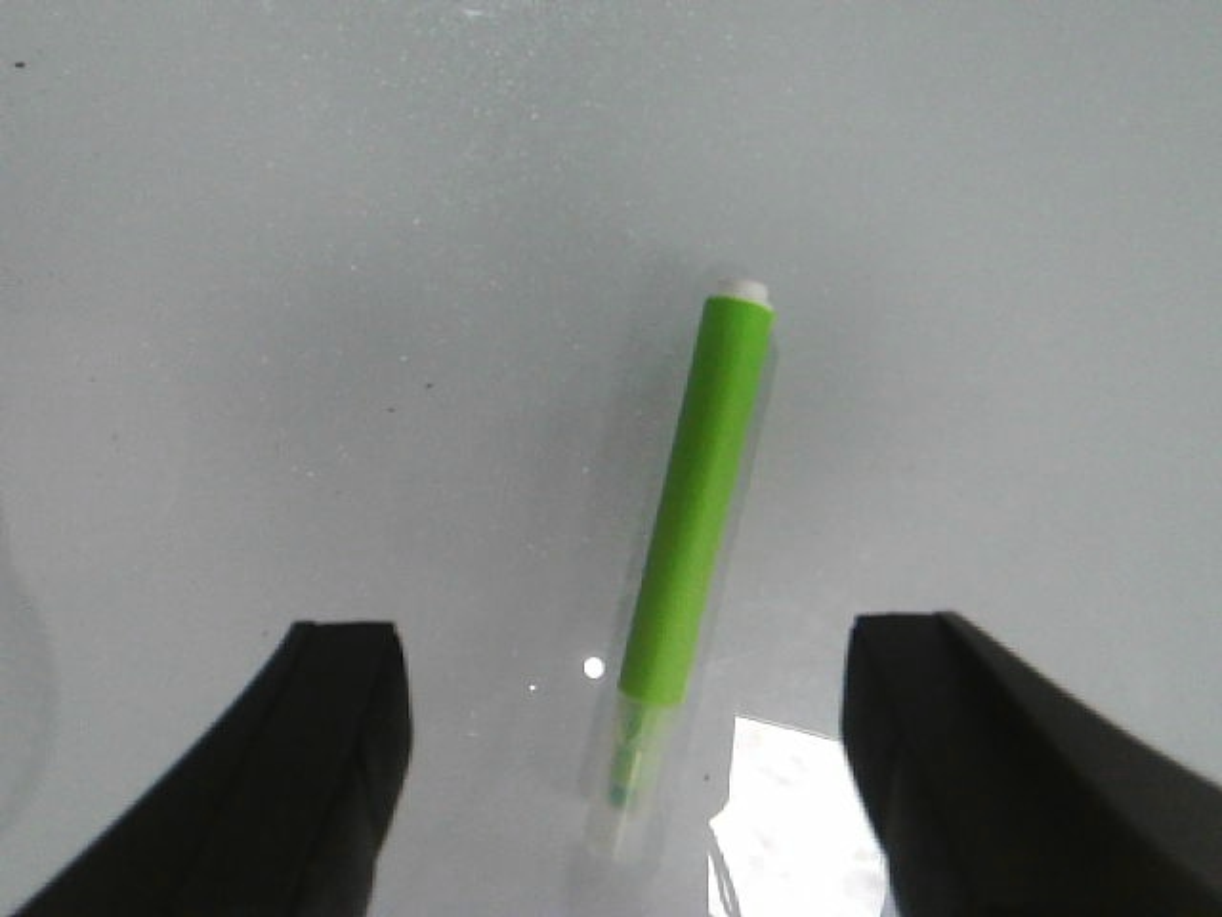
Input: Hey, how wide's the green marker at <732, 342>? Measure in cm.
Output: 1.5cm
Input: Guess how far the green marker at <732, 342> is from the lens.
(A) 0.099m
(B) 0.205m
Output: B
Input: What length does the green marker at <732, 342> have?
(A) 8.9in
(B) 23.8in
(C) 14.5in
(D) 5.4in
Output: D
